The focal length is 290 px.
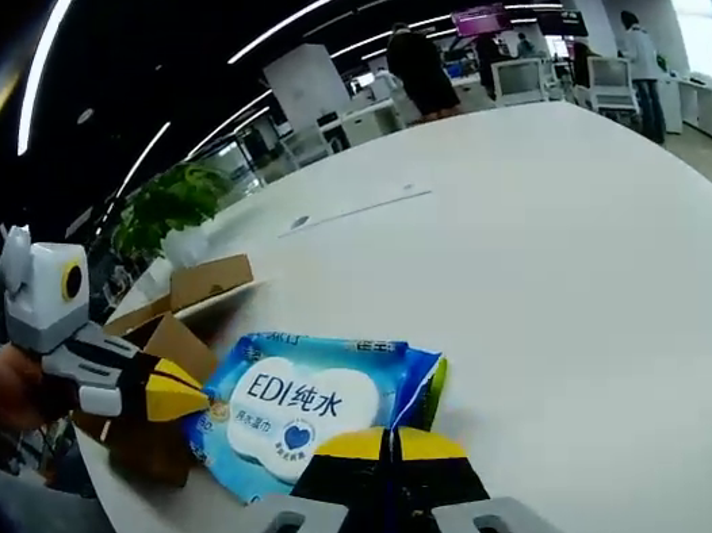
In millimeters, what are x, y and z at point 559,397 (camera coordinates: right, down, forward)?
(112, 71, 117)

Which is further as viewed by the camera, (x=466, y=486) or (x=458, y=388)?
(x=458, y=388)

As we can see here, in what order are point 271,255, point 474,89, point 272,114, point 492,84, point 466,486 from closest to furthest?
point 466,486 → point 271,255 → point 492,84 → point 474,89 → point 272,114

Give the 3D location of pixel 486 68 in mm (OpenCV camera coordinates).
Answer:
(1002, -1682, 1769)

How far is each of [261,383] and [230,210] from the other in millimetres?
1214

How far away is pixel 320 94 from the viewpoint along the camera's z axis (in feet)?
15.876

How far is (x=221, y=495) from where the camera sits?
154 mm

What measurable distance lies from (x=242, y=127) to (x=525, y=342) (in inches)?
254.31

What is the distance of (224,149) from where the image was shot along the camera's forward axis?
5343mm

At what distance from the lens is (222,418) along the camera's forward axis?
15.6 centimetres

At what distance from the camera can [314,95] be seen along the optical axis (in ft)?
15.894

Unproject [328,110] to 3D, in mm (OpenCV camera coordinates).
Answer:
(-604, -3048, 4976)

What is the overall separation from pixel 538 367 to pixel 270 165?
5408 mm

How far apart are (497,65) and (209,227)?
215.9 cm

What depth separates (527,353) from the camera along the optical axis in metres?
0.150

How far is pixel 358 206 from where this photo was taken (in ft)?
1.546

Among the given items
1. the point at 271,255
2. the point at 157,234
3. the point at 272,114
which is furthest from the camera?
the point at 272,114

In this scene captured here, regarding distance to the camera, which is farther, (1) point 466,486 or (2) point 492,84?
(2) point 492,84

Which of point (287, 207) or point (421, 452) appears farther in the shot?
point (287, 207)

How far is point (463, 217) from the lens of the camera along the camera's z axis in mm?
306

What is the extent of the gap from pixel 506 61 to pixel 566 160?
198.6 cm

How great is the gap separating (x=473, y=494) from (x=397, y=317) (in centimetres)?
17.9

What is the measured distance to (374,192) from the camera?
0.491 meters
